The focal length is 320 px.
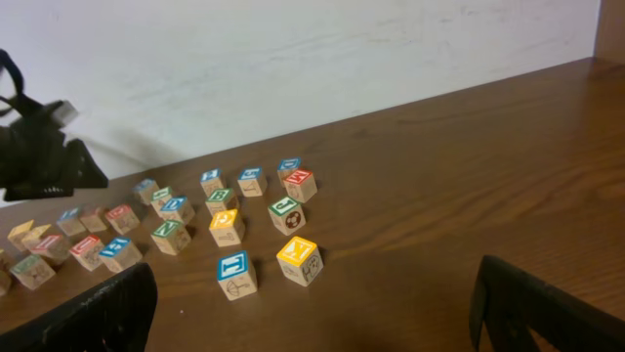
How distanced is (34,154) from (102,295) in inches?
15.75

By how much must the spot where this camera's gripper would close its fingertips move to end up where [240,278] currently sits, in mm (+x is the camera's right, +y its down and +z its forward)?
(-64, 62, 201)

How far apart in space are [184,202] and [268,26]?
12.65 inches

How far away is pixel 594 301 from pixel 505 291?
0.727 ft

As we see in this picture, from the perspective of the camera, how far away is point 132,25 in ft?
1.687

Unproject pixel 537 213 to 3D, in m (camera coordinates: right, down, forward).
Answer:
(0.224, 0.038, 0.309)

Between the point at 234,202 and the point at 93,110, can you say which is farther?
the point at 93,110

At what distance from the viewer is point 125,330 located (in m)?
0.081

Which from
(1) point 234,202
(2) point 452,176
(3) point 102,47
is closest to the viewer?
(2) point 452,176

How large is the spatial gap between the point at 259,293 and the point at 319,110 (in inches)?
15.54

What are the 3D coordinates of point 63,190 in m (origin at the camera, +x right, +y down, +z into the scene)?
(-0.297, 0.019, 0.380)

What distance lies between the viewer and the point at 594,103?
0.456m

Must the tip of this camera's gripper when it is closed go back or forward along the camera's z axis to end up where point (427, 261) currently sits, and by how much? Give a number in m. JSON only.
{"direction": "forward", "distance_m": 0.198}

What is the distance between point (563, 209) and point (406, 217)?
0.484 feet

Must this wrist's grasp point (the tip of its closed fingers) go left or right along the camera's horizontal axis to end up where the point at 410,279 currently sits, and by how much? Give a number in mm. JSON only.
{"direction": "right", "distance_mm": 90}

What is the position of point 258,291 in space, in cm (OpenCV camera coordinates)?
(-5.0, 11.5, 31.1)

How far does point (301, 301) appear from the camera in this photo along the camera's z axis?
289 millimetres

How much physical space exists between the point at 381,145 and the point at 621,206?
28.2cm

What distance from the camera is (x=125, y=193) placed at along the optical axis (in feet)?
1.883

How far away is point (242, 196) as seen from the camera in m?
0.469

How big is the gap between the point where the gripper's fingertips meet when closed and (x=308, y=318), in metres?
0.199

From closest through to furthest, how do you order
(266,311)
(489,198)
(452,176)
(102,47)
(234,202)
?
(266,311) → (489,198) → (452,176) → (234,202) → (102,47)

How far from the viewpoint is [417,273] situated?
284mm

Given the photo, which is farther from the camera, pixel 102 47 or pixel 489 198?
pixel 102 47

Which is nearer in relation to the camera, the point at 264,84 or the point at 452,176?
the point at 452,176

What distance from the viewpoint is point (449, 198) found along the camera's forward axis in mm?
358

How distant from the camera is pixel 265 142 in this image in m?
0.618
